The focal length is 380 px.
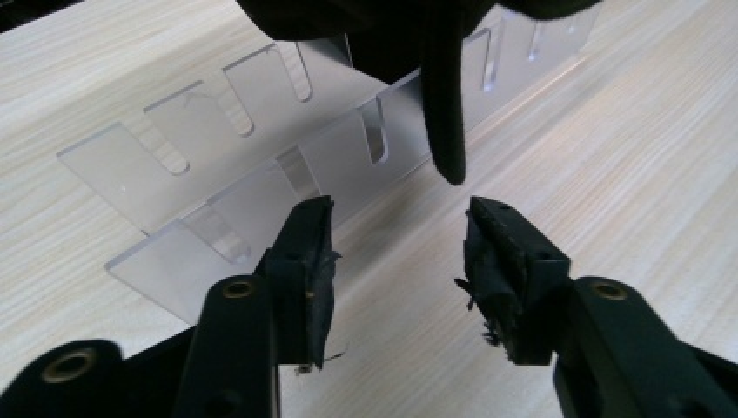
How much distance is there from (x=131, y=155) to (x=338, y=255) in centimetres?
10.4

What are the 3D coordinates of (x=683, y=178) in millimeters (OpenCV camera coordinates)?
(175, -17, 209)

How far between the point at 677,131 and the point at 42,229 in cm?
38.8

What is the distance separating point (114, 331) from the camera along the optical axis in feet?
0.610

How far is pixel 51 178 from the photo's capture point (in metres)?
0.247

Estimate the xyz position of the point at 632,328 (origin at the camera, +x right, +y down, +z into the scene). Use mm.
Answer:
(42, 19, 60)

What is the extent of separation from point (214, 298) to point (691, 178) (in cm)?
25.2

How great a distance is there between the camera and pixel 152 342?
0.182 metres

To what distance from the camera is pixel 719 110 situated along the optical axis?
0.769ft

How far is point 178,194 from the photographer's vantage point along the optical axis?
0.649 feet

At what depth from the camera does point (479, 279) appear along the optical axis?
0.294ft

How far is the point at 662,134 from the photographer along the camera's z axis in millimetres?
227

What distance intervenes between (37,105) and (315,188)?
0.274 m

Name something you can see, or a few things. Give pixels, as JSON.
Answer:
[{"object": "clear rack", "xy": [260, 164]}]

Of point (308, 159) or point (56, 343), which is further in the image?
point (56, 343)

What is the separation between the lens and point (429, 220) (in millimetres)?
207

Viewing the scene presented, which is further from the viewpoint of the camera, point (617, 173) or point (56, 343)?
point (617, 173)

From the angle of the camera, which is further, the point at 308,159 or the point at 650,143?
the point at 650,143
